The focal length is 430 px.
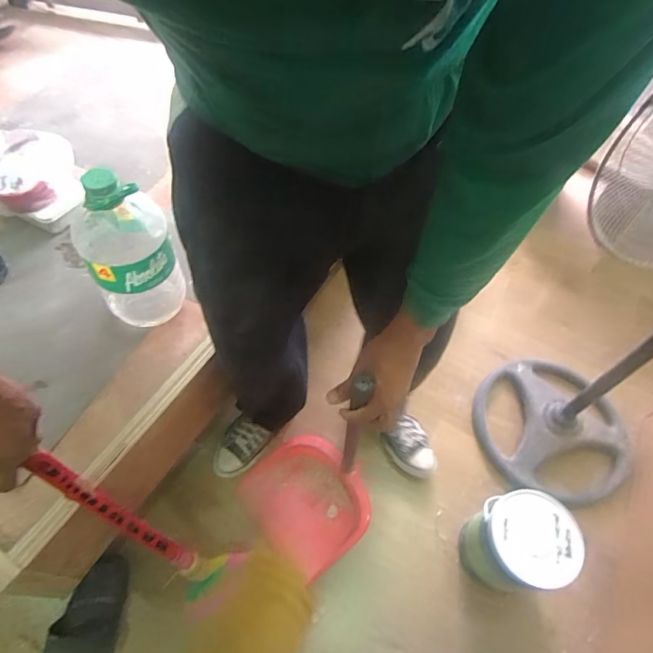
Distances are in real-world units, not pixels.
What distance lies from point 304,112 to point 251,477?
0.879 m

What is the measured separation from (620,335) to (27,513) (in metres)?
1.675

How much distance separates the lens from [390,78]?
34.7 centimetres

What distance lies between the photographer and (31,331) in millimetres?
819

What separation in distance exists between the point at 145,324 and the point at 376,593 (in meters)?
0.764

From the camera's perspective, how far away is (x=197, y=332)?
84.3 cm

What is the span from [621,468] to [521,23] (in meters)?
1.199

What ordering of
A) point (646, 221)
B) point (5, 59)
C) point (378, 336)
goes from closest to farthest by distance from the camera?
1. point (378, 336)
2. point (646, 221)
3. point (5, 59)

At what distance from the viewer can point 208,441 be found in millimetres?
1088

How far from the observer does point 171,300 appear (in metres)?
0.869

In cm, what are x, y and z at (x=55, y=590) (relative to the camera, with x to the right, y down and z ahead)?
(-43.3, 42.0, 67.7)

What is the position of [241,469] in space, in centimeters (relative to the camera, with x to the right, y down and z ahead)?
(-20.7, 34.9, 104.7)

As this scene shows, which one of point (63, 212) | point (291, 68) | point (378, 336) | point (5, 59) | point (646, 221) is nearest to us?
point (291, 68)

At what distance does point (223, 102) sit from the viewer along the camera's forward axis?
1.237 feet

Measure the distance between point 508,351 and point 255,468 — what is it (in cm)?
84.0

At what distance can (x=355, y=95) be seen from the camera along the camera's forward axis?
36.5 centimetres

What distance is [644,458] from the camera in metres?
1.115

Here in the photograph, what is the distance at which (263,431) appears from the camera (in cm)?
107.1

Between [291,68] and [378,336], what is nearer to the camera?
[291,68]

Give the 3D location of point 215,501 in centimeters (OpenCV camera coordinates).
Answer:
(-26.6, 41.7, 102.1)

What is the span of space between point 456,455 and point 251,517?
538 mm

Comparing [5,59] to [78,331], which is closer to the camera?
[78,331]

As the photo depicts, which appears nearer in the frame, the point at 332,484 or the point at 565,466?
the point at 332,484
